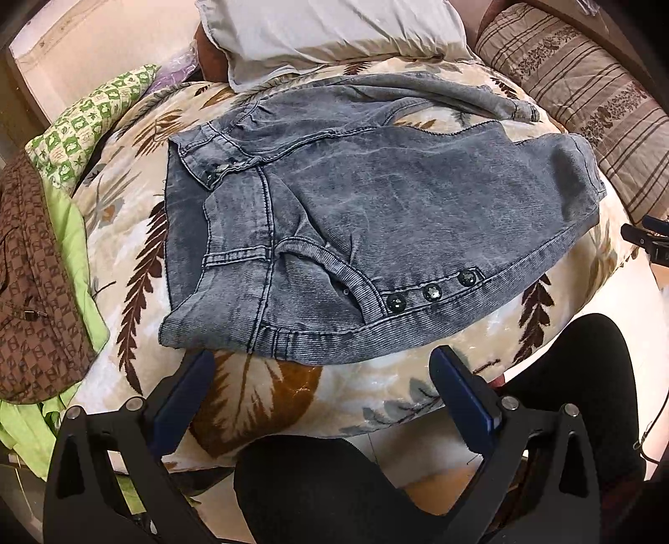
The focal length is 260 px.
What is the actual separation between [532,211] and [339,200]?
0.209 metres

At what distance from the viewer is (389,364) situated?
17.3cm

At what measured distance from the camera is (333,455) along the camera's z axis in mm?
176

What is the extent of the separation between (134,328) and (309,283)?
173 mm

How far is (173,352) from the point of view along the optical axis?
180 mm

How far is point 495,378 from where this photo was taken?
0.172 meters

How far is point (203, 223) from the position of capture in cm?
22.5

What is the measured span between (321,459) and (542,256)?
0.830 feet

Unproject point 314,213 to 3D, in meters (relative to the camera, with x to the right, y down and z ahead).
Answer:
(-0.006, -0.049, 0.205)

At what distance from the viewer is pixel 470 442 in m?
0.062

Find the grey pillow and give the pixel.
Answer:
[334, 33]

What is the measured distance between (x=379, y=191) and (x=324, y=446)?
228 millimetres

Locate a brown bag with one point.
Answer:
[33, 285]

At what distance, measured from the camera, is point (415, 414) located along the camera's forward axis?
6.88 inches

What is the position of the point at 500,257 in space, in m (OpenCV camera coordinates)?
(0.149, -0.013, 0.177)

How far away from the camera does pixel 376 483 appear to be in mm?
157

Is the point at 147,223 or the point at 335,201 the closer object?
the point at 335,201

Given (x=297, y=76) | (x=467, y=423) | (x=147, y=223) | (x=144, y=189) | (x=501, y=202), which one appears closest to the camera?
(x=467, y=423)

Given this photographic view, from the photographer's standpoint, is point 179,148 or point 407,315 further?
point 179,148
